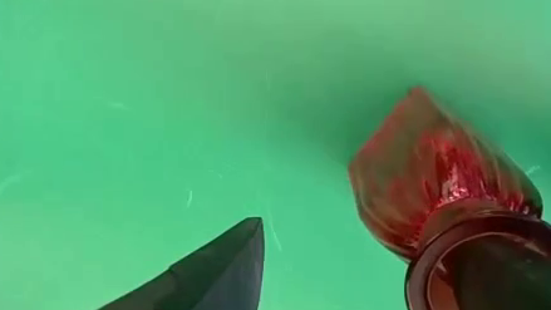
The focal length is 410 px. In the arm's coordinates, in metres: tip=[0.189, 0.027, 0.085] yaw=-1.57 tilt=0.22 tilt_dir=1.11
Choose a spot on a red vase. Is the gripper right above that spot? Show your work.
Red vase: at (444, 192)
Where the gripper would land: (369, 201)
Error right in the image ≈ 0.022 m
Error up in the image ≈ 0.008 m
Image right, in the arm's axes = (cos(yaw), sin(yaw)) = (cos(-1.57), sin(-1.57)) = (0.001, -1.000)
Image up, in the arm's axes = (-sin(yaw), cos(yaw)) = (1.000, 0.001)
Move = error right × image right + error up × image up = 0.022 × (0.001, -1.000) + 0.008 × (1.000, 0.001) = (0.008, -0.022) m
Goal = tip + move = (0.189, 0.027) + (0.008, -0.022) = (0.197, 0.005) m
Length of the move = √(0.008² + (-0.022)²) = 0.023 m
Lined up (within 0.02 m)? 0.023 ≥ 0.02, so no
